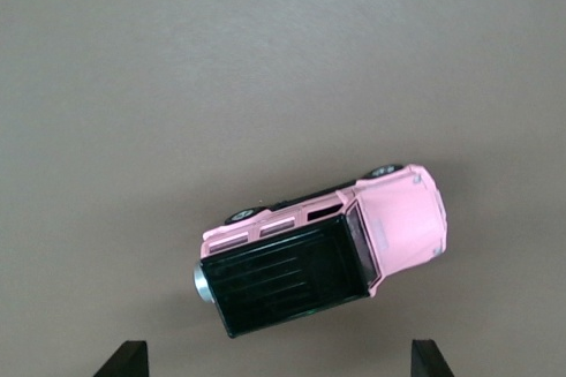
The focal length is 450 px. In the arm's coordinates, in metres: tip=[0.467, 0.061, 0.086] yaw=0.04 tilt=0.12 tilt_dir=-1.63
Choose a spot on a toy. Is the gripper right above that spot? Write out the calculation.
Toy: pixel (284, 261)
Where the gripper would land: (288, 290)
Error right in the picture ≈ -0.001 m
Error up in the picture ≈ 0.014 m
Picture right, in the arm's axes = (cos(yaw), sin(yaw)) = (cos(0.04), sin(0.04)) = (0.999, 0.040)
Picture up, in the arm's axes = (-sin(yaw), cos(yaw)) = (-0.040, 0.999)
Move = error right · picture right + error up · picture up = -0.001 · (0.999, 0.040) + 0.014 · (-0.040, 0.999) = (-0.002, 0.014) m
Goal = tip + move = (0.467, 0.061) + (-0.002, 0.014) = (0.465, 0.075) m
Distance to move = √((-0.002)² + 0.014²) = 0.014 m
Lined up (within 0.02 m)? 0.014 < 0.02, so yes
